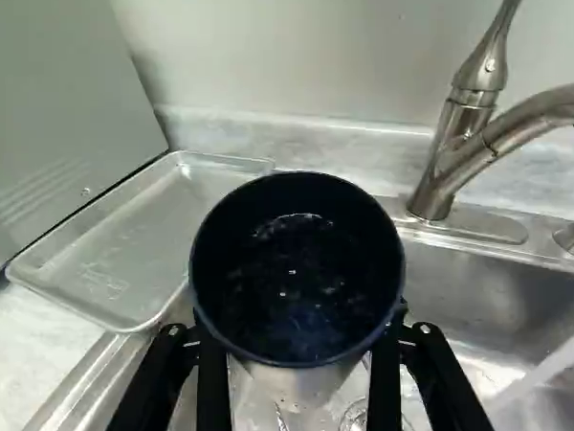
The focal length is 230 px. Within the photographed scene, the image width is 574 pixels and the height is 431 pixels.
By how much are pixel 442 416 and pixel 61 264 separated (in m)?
0.422

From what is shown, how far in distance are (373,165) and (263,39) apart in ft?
0.855

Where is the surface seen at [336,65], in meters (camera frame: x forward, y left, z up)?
(0.346, -0.074, 0.223)

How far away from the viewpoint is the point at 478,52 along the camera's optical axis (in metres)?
0.203

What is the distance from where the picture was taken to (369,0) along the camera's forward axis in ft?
0.945

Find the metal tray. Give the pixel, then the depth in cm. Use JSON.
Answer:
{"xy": [116, 258], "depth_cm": 31.6}

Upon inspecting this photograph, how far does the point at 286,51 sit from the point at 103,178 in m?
0.347

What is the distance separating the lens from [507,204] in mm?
339

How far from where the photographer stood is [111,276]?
294mm

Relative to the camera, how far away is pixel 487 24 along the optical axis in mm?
261

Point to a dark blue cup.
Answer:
(294, 290)

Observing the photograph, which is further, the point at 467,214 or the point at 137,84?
the point at 137,84

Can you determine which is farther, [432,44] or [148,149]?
[148,149]

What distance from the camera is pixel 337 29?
0.319 metres

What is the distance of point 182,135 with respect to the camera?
1.617 ft

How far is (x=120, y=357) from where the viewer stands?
0.218 metres

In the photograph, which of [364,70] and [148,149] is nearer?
[364,70]

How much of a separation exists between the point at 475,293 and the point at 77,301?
0.520m

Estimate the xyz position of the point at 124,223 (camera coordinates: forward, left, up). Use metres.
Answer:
(0.368, 0.253, -0.014)
